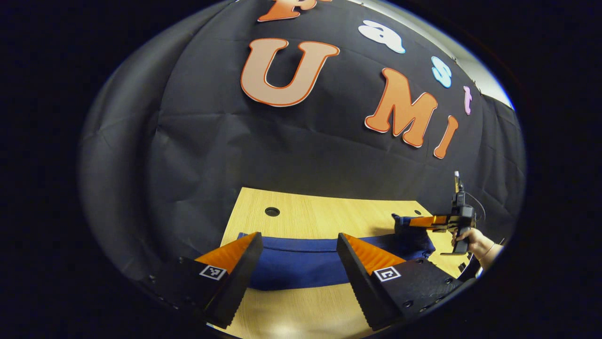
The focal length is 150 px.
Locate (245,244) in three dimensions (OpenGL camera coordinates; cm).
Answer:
(-4.8, -7.1, -11.1)

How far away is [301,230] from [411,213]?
325 mm

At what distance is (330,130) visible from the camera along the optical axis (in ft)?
0.76

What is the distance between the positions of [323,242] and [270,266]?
9.0 cm

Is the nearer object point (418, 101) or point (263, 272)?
point (263, 272)

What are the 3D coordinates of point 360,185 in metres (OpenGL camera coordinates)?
(0.131, -0.032, -0.312)

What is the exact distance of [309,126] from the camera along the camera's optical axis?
0.23m

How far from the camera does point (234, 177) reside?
268mm

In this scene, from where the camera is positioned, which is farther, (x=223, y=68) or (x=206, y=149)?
(x=206, y=149)

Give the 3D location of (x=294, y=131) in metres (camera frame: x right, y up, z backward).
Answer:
(-0.010, 0.075, -0.231)

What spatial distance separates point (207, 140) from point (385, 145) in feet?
1.08

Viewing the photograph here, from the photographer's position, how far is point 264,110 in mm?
213

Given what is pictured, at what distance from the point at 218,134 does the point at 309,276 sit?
0.27 m

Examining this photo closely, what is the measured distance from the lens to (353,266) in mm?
86

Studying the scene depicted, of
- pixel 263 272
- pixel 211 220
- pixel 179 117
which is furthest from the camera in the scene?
pixel 211 220

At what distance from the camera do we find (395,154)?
0.27 metres

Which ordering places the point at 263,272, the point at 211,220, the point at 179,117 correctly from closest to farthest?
the point at 263,272
the point at 179,117
the point at 211,220

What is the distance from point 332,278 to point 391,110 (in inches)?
11.85

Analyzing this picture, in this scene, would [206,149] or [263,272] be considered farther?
[206,149]

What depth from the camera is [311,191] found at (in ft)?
1.01

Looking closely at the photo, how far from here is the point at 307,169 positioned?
276 millimetres

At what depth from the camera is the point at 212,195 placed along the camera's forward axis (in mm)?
271

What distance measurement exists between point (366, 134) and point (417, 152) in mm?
162
